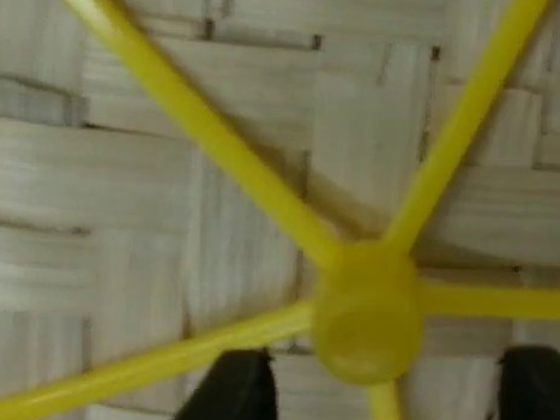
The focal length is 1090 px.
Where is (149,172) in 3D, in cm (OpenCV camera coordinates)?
(-1.7, -0.5, 14.5)

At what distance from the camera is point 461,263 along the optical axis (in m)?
0.148

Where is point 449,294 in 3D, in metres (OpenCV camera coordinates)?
(0.023, 0.011, 0.147)

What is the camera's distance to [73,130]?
14.4 centimetres

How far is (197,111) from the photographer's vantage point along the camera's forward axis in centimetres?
14.1

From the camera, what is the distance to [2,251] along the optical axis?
0.151 metres

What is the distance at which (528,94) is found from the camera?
138mm

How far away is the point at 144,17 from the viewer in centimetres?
13.9

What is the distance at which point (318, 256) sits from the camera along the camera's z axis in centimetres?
14.6

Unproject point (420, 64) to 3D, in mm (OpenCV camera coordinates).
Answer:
(18, -19, 137)

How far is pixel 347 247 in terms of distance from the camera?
0.146 metres

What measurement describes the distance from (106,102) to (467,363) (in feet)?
0.203

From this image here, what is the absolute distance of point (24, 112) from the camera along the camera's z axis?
0.471 ft
